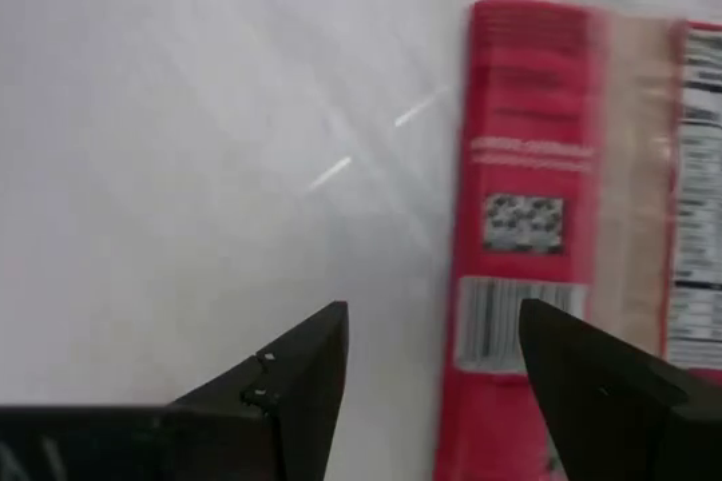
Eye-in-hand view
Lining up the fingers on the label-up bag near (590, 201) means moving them 4.8 centimeters right and 2.3 centimeters up.
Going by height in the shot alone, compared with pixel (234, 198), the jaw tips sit lower.
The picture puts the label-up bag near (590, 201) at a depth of 12.7 centimeters.
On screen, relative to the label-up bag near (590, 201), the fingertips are lower.
